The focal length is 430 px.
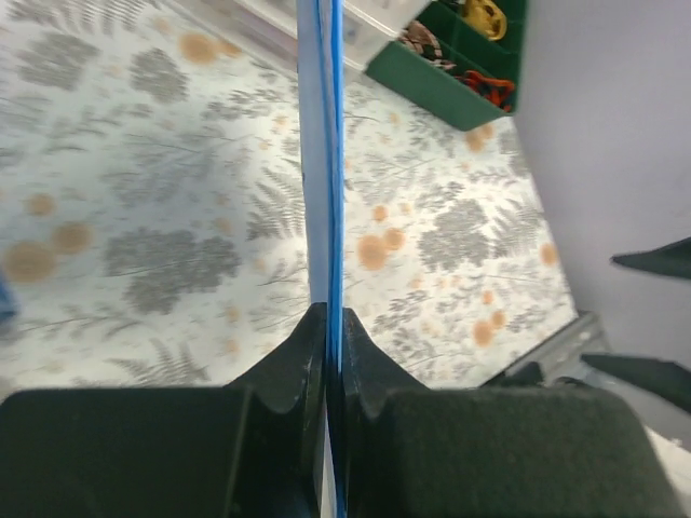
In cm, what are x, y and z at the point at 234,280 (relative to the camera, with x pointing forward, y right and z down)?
(45.9, -11.1, 1.8)

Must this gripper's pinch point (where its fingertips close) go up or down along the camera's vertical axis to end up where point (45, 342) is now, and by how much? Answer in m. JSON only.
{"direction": "down", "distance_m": 0.052}

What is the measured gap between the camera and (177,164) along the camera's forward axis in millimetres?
446

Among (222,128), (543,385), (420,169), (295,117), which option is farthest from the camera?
(543,385)

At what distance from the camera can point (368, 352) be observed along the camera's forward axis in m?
0.098

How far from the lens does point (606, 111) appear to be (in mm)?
648

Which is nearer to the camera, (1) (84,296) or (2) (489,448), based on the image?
(2) (489,448)

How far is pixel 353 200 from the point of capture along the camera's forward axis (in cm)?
54.7

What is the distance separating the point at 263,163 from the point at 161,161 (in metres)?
0.113

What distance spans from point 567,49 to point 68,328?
782 millimetres

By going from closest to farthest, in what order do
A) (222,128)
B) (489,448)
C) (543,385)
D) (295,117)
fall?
(489,448)
(222,128)
(295,117)
(543,385)

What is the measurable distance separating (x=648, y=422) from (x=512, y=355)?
0.331m

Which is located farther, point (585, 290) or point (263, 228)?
point (585, 290)

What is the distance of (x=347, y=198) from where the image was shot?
0.543m

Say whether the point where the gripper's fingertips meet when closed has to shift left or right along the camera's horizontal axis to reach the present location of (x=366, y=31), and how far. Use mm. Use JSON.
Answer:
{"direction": "right", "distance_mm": 32}

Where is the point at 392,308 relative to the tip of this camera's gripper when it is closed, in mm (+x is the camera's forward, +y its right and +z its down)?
(405, 74, 41)

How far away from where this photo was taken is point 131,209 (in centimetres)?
41.8

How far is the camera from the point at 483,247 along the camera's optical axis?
25.65 inches

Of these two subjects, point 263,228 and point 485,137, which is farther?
point 485,137

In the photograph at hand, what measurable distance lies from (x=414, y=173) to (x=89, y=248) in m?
0.418

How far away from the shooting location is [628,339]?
0.735 m

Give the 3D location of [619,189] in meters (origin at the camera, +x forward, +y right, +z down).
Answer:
(0.667, 0.449, -0.117)

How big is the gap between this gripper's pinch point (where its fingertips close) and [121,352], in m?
0.327

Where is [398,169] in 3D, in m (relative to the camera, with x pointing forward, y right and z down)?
(0.591, 0.086, -0.130)

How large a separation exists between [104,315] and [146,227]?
94 mm

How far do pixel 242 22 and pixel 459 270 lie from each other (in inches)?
16.80

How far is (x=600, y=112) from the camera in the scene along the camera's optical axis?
2.150ft
